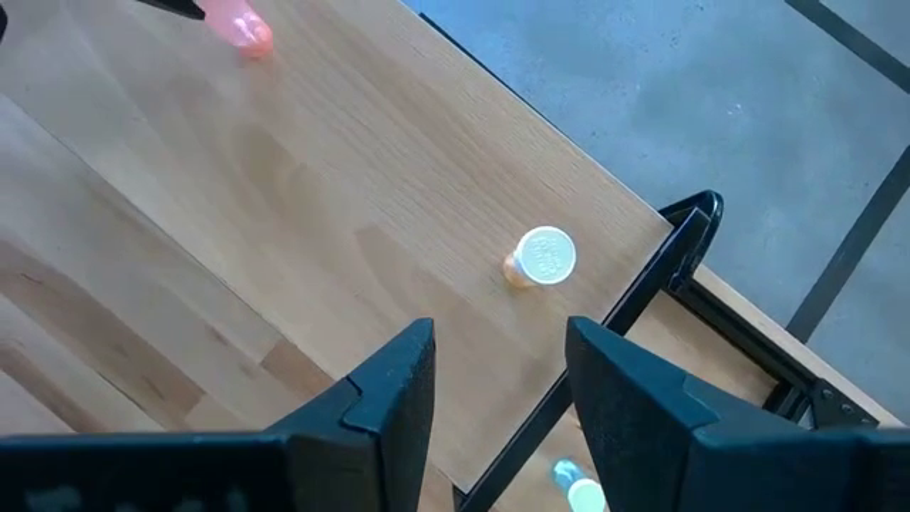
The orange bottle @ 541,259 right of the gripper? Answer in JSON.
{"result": true}
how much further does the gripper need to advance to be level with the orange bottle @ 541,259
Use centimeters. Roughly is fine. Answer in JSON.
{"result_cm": 10}
